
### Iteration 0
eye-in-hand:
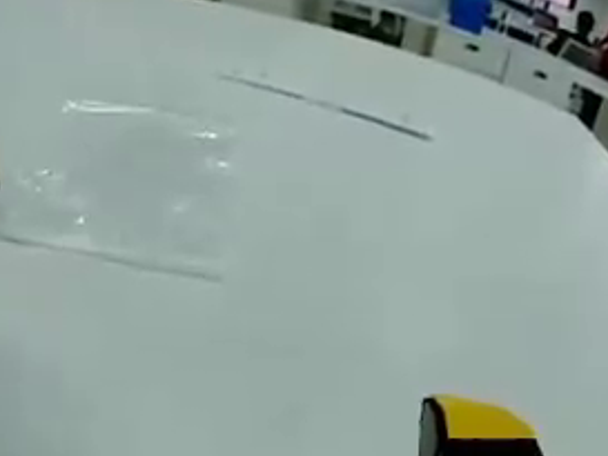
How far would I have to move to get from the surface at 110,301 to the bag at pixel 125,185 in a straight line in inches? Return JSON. {"value_in": 4.9}
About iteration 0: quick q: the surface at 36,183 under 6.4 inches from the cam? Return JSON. {"value": false}

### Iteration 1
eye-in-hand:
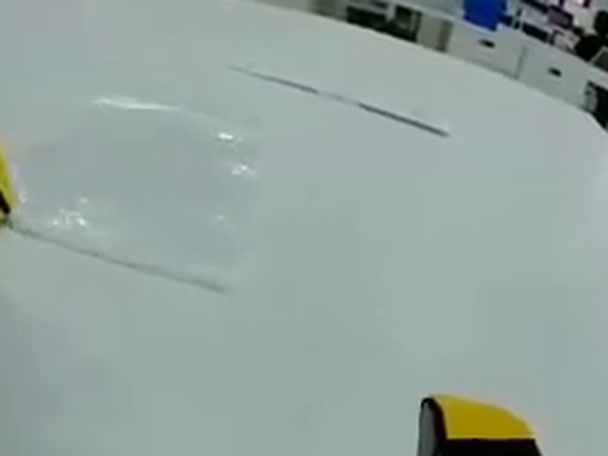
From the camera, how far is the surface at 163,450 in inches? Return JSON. {"value_in": 6.9}
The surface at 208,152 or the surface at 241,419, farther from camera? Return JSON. {"value": "surface at 208,152"}

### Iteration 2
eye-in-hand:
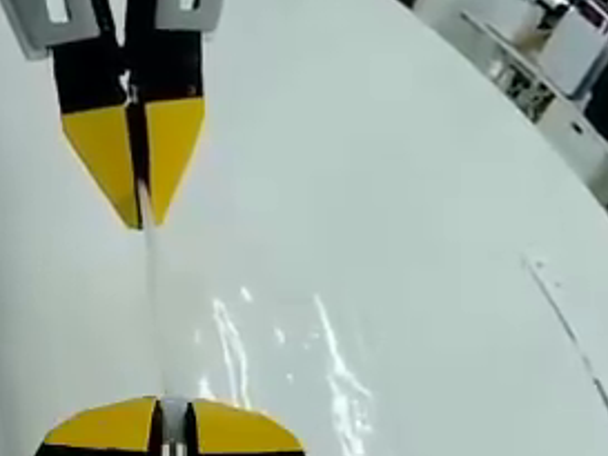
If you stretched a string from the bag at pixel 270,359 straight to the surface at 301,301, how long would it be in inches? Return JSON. {"value_in": 2.1}
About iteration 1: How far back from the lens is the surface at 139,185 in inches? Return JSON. {"value_in": 12.9}

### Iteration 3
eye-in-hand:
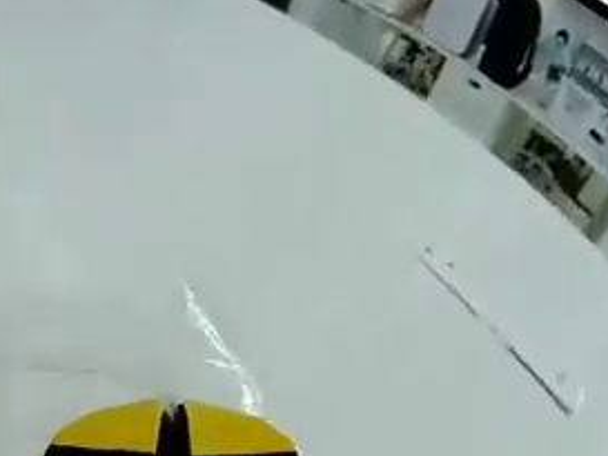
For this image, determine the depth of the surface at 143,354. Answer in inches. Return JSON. {"value_in": 11.5}
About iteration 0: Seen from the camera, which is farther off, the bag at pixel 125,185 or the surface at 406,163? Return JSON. {"value": "surface at 406,163"}
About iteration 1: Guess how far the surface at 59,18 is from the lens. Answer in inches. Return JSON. {"value_in": 27.0}
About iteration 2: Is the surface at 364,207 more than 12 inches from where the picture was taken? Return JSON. {"value": true}
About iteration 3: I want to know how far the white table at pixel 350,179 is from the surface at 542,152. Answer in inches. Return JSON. {"value_in": 139.9}
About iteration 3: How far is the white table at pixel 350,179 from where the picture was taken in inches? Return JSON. {"value_in": 24.6}
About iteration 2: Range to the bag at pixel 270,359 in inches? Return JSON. {"value_in": 10.2}
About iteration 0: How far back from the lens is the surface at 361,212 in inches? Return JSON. {"value_in": 15.2}
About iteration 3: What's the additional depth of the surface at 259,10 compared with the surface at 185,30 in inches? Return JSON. {"value_in": 15.8}
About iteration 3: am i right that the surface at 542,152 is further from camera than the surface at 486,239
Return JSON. {"value": true}
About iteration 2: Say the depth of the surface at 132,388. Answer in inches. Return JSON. {"value_in": 8.0}
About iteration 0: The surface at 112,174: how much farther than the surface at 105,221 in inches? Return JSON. {"value_in": 1.9}
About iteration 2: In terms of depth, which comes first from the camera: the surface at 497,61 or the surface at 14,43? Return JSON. {"value": "surface at 14,43"}
